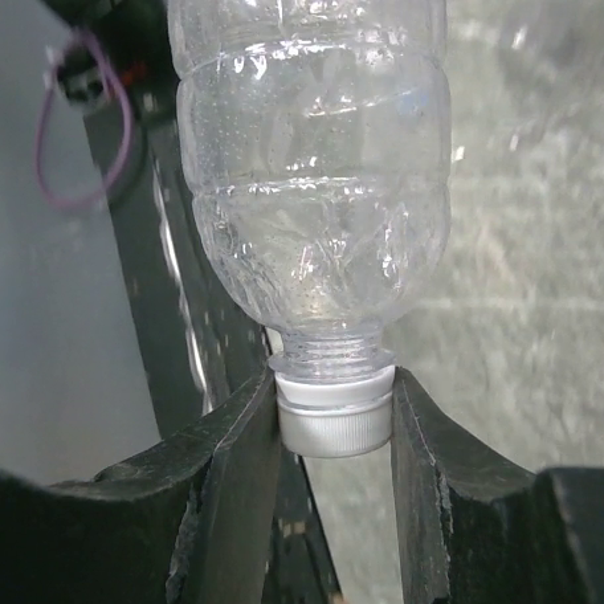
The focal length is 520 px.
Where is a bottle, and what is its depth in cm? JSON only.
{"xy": [313, 102], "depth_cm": 10.7}
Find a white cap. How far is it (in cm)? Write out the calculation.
Location: (327, 420)
Endpoints: (335, 383), (340, 457)
Apparent size = √((340 - 335)² + (457 - 383)²) = 74 px
Real size ≈ 1.9 cm
Distance from the camera = focal length · real size / apparent size = 520 · 1.9 / 74 = 13.4 cm
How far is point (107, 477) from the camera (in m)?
0.072
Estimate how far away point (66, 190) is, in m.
0.530
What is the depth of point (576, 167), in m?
0.427
